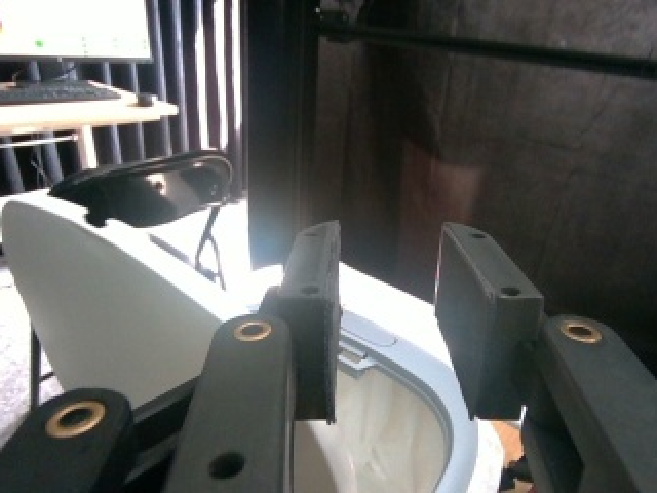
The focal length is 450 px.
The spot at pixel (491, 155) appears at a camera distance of 1.22 metres.
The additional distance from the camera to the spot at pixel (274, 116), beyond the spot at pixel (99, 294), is 1.28 metres.
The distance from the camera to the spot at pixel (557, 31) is 1.03 metres.
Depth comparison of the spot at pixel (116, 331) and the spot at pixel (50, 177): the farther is the spot at pixel (50, 177).
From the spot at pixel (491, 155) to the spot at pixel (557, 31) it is 0.33 metres.
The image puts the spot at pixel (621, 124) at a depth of 1.01 metres.
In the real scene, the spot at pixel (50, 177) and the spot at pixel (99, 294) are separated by 2.07 metres, point to point.
